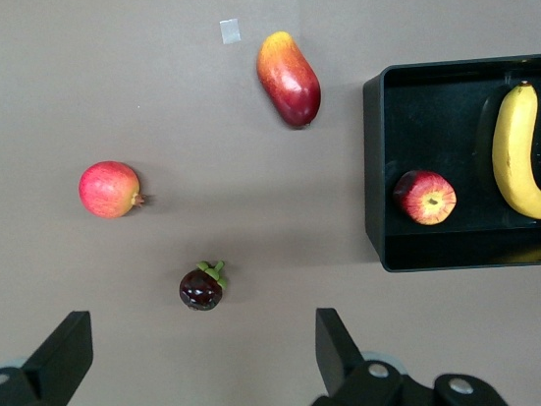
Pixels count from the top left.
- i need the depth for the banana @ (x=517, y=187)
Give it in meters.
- 0.492 m
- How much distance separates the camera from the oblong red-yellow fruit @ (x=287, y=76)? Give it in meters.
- 0.465 m
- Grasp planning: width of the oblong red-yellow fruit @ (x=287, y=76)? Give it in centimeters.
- 6.2 cm
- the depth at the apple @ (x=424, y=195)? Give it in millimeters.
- 472 mm
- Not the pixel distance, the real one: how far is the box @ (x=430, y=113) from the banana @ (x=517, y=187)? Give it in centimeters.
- 14.5 cm
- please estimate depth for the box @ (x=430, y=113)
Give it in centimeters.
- 51.7 cm
